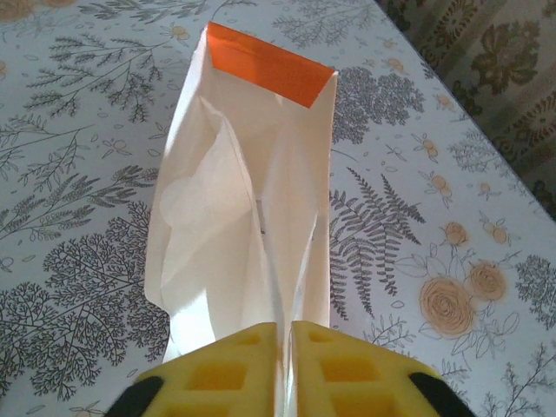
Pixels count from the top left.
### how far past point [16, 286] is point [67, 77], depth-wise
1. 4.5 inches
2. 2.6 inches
2

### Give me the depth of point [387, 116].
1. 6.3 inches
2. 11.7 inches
2

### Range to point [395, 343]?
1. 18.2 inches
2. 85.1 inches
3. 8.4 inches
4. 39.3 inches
3

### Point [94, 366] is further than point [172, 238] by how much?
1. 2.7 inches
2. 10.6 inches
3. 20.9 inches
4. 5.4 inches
1

